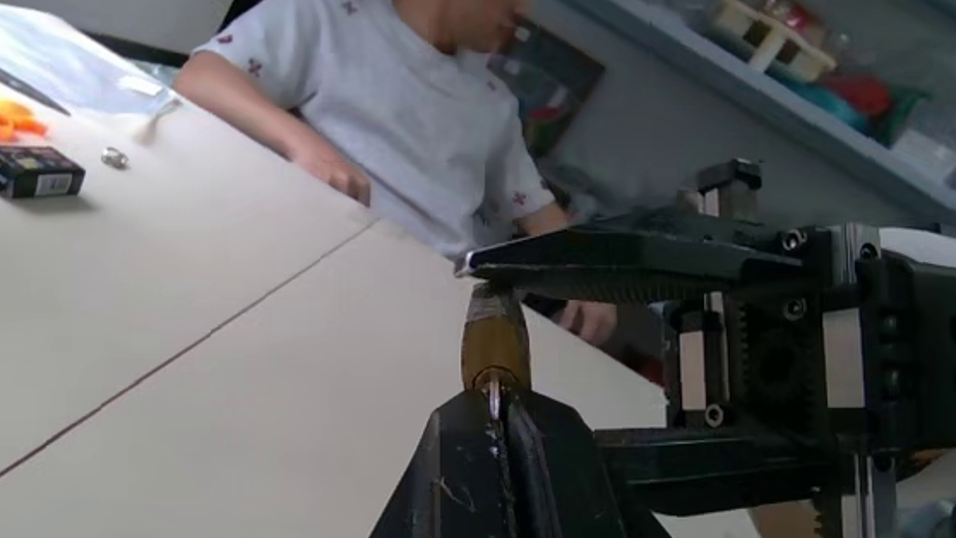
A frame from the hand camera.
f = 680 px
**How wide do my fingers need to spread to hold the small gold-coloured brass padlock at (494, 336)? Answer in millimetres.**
11 millimetres

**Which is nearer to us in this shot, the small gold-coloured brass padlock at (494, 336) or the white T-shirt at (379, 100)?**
the small gold-coloured brass padlock

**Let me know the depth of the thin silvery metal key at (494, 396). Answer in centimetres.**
9.8 centimetres

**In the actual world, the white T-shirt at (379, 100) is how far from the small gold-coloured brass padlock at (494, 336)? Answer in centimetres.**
88.5 centimetres

